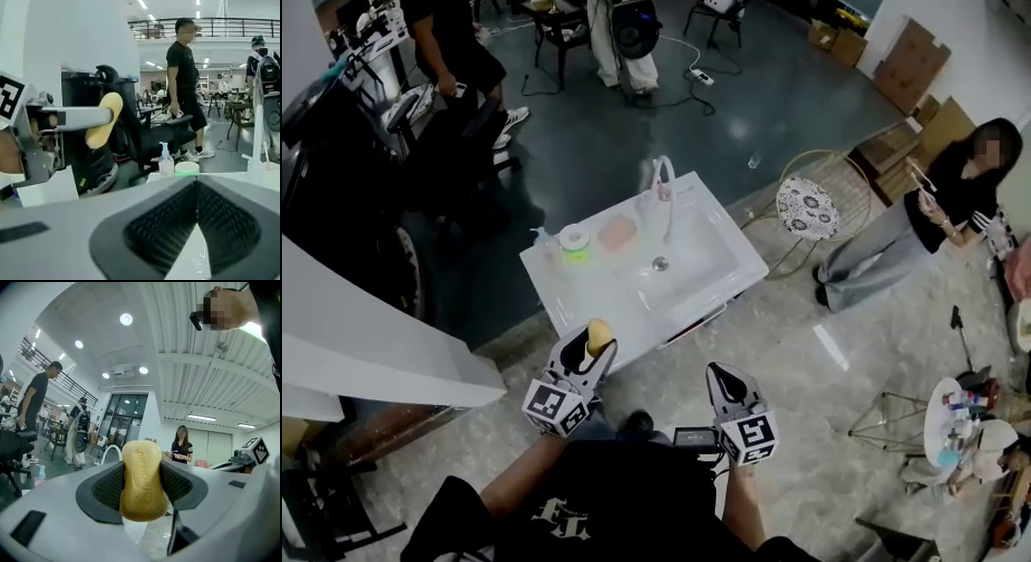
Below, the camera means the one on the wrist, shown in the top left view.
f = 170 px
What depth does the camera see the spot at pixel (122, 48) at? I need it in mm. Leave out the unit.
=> 3382
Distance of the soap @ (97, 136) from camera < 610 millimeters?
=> Yes.
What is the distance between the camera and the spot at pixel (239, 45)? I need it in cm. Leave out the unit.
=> 471.1
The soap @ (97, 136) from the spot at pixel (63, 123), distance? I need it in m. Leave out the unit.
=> 0.054
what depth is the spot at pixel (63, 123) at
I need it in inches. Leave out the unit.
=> 9.7
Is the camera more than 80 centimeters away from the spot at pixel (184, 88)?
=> Yes.
